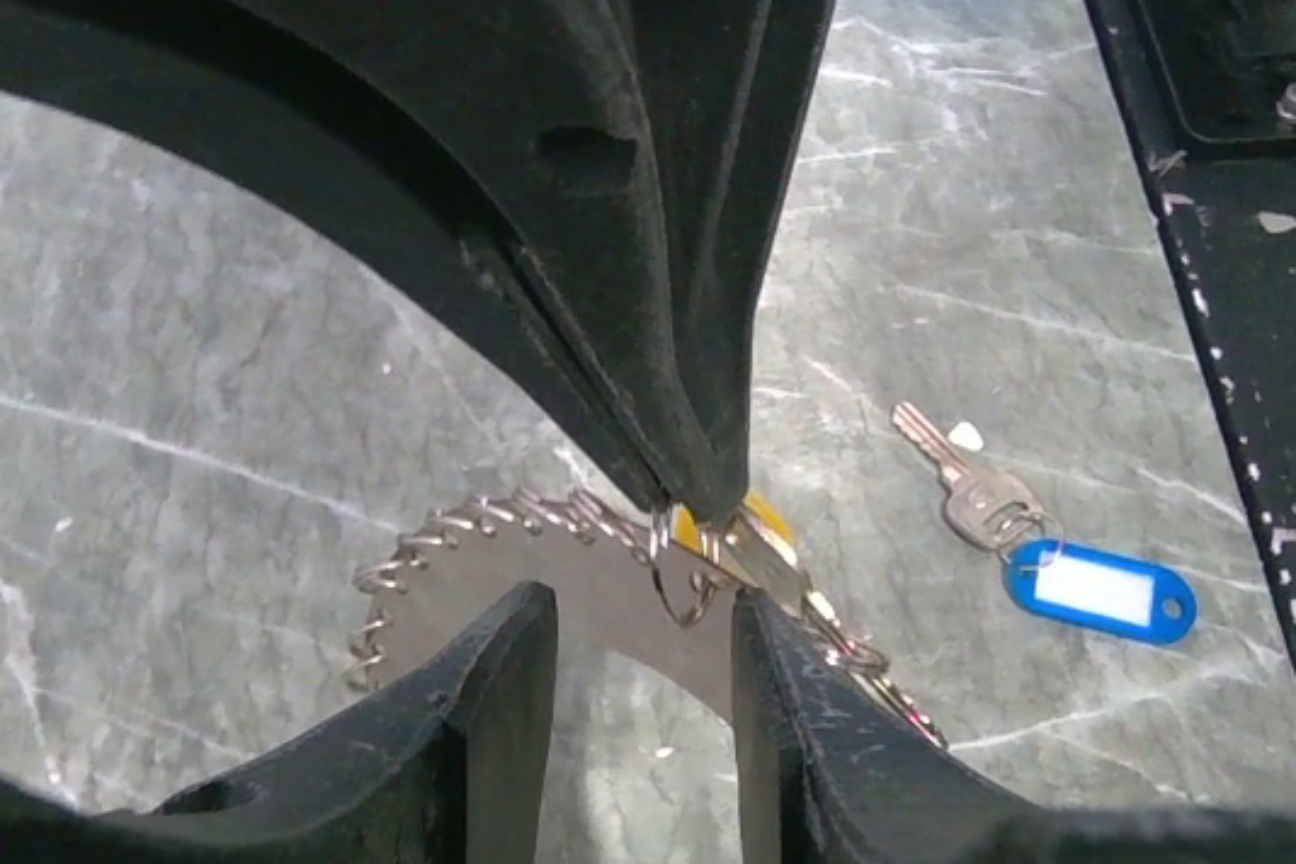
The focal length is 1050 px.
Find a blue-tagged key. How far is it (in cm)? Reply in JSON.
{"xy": [1083, 586], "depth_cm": 27.8}
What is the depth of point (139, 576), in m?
0.308
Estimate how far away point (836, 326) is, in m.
0.330
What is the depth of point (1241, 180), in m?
0.342
